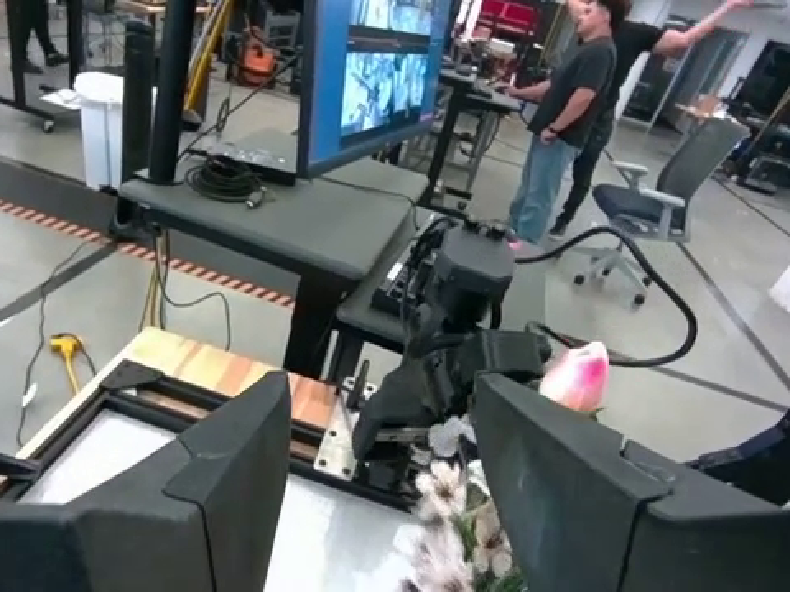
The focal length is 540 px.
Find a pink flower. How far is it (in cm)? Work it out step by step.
Position in the image: (575, 379)
Opposite edges: (551, 367), (605, 381)
Span in the image = sqrt((605 - 551)^2 + (381 - 367)^2) = 56 px
Real span: about 3.0 cm
Depth = focal length * real span / span in the image = 540 * 3.0 / 56 = 28.9 cm
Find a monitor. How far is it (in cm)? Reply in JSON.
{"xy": [374, 40], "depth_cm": 90.5}
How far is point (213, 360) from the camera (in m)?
0.803
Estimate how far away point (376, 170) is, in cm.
129.9
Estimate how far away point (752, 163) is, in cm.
533.8
